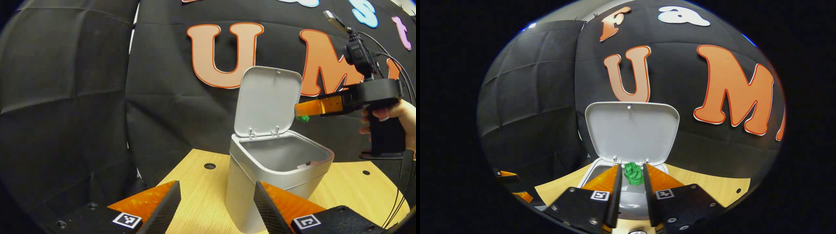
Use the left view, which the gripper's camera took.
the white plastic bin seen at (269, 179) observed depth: 0.243 meters
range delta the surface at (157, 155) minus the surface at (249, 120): 0.468 meters
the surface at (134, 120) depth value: 0.772 meters
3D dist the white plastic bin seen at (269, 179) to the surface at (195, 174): 0.466 meters
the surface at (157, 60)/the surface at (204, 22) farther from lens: The surface at (157, 60)
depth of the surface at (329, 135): 0.599 meters
